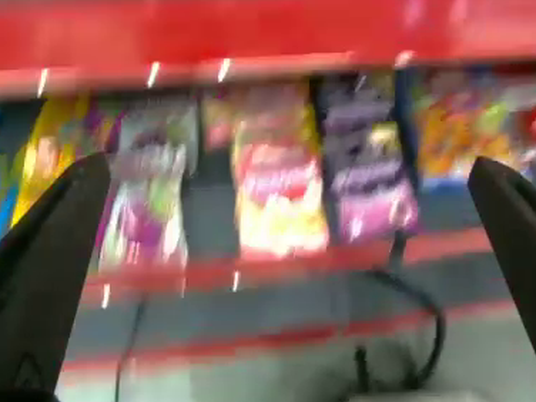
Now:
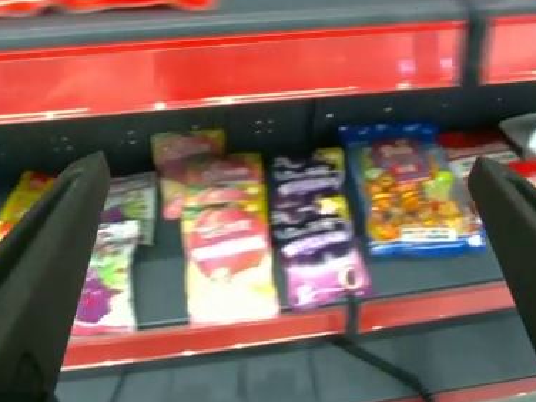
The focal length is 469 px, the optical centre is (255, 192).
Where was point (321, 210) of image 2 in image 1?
[373, 137]
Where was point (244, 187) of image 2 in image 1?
[292, 112]
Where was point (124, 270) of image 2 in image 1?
[173, 196]
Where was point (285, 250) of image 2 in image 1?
[336, 180]
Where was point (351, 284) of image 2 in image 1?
[400, 216]
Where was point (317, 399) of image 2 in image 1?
[334, 311]
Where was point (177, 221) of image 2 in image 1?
[224, 145]
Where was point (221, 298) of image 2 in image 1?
[271, 227]
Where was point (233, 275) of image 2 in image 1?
[283, 205]
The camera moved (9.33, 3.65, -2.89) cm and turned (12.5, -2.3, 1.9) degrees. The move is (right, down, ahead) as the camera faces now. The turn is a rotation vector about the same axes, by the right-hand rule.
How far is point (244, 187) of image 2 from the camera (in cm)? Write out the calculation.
Same point in image 1: (292, 112)
Lens distortion: small
Corrected for the turn = (292, 112) rotated by (-12.5, 2.3, -1.9) degrees = (310, 214)
Shift in x = 310 - 244 = 66 px
Pixels from centre = 310 - 255 = 55 px
Depth = (focal length * move right - pixels from centre * move ahead) / shift = (469 * 9.33 - 55 * (-2.89)) / 66 = (4375.77 - (-158.95)) / 66 = 4534.72 / 66 = 68.7 cm
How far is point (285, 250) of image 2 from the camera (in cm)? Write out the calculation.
Same point in image 1: (336, 180)
Lens distortion: small
Corrected for the turn = (336, 180) rotated by (-12.5, 2.3, -1.9) degrees = (359, 281)
Shift in x = 359 - 285 = 74 px
Pixels from centre = 359 - 255 = 104 px
Depth = (focal length * move right - pixels from centre * move ahead) / shift = (469 * 9.33 - 104 * (-2.89)) / 74 = (4375.77 - (-300.56)) / 74 = 4676.33 / 74 = 63.2 cm
